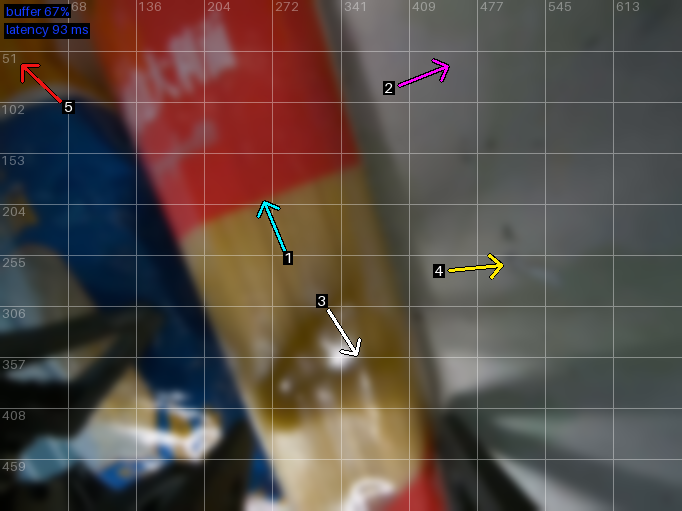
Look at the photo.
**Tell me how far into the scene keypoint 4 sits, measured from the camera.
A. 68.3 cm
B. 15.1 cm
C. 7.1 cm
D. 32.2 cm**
C

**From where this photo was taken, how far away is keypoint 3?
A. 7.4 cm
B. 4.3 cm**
A

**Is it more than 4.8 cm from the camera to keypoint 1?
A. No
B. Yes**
B

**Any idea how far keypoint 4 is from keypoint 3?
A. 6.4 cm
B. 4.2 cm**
B

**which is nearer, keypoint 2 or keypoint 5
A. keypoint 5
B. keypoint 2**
B

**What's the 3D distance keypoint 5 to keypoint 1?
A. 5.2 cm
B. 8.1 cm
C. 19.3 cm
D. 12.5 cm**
D

